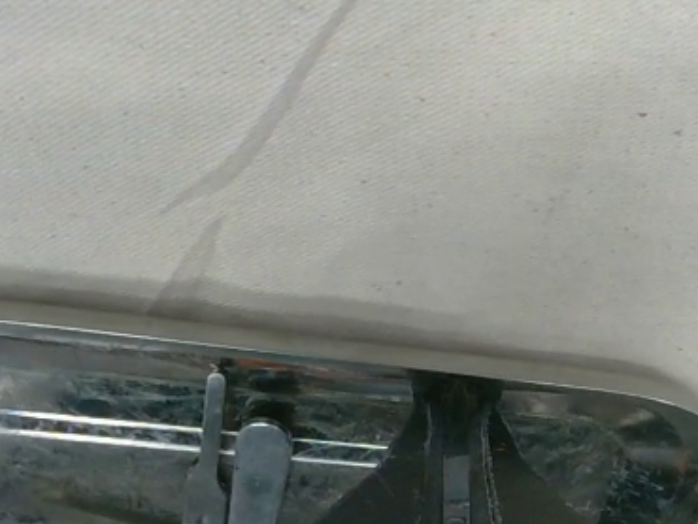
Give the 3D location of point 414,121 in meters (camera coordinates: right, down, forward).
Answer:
(0.010, -0.020, 0.109)

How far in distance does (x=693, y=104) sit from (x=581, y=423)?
66 millimetres

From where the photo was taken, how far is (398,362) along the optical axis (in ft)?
0.43

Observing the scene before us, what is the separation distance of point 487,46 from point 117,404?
0.10m

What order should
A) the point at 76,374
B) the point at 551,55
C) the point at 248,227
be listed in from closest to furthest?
the point at 551,55
the point at 248,227
the point at 76,374

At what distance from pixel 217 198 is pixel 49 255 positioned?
0.03 metres

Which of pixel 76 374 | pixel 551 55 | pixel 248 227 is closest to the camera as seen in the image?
pixel 551 55

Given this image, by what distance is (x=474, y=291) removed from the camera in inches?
4.93

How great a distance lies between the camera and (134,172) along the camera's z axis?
0.12 metres

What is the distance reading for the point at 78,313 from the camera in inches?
5.30

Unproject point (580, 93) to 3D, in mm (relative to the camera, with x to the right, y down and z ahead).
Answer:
(32, -24, 103)

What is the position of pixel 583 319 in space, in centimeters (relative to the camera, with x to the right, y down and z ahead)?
(4.1, 1.0, 12.7)

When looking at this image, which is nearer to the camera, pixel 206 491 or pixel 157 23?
pixel 157 23

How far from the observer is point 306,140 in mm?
113

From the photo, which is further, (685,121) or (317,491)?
(317,491)

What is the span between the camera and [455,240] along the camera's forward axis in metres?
0.12

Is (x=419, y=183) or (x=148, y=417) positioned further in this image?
(x=148, y=417)

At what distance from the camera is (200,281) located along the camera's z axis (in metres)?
0.13

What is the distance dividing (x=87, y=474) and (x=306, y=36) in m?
0.10

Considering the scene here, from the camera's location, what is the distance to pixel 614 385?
0.13 m

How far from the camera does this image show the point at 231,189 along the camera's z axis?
0.12 m

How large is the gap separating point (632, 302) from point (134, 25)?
3.43 inches
